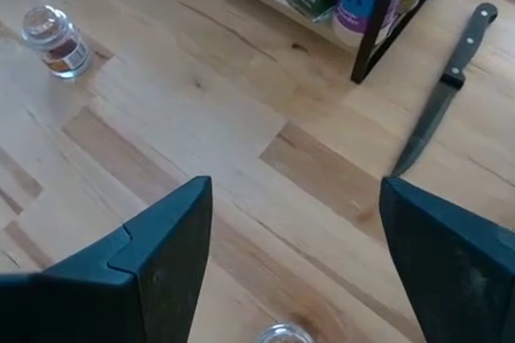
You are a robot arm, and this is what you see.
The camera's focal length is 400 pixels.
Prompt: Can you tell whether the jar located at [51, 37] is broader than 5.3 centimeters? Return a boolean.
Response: false

